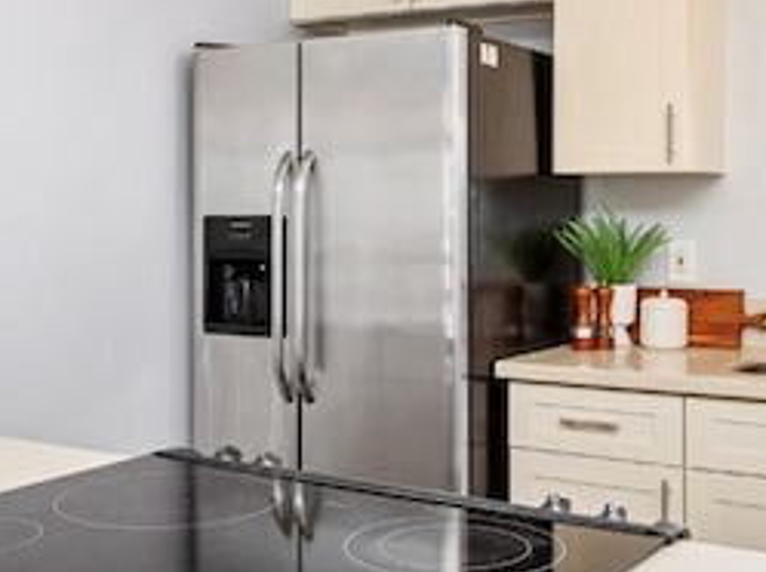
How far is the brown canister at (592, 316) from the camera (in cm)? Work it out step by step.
Opposite edges: (591, 284), (590, 349)
Physical size: about 18.0 cm
Size in the image = sqrt((591 - 590)^2 + (349 - 284)^2) = 65 px
Focal length: about 1160 px
Distance = focal length * physical size / size in the image = 1160 * 18.0 / 65 = 321.2 cm
